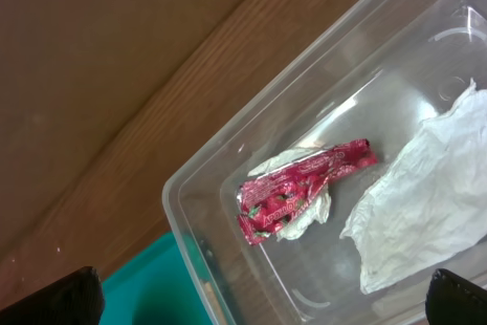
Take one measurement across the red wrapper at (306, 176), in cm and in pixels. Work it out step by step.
True span ~ 13.4 cm
Edge pixels: (239, 221), (364, 139)
Span in the image = sqrt((364 - 239)**2 + (221 - 139)**2) = 149 px
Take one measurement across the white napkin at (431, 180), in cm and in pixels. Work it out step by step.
True span ~ 8.9 cm
Edge pixels: (402, 151), (485, 234)
Span in the image = sqrt((485 - 402)**2 + (234 - 151)**2) = 117 px
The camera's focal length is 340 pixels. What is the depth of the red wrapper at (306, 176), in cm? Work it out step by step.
Depth = focal length * true span / span in the image = 340 * 13.4 / 149 = 30.6 cm
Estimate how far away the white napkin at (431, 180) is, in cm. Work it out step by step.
Depth = focal length * true span / span in the image = 340 * 8.9 / 117 = 25.9 cm
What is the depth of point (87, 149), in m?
0.52
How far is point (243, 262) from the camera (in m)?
0.39
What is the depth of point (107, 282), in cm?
50.2
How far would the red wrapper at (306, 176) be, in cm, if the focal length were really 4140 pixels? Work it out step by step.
Depth = focal length * true span / span in the image = 4140 * 13.4 / 149 = 372.3 cm
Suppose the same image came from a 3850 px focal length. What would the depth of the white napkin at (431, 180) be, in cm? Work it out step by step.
Depth = focal length * true span / span in the image = 3850 * 8.9 / 117 = 292.9 cm
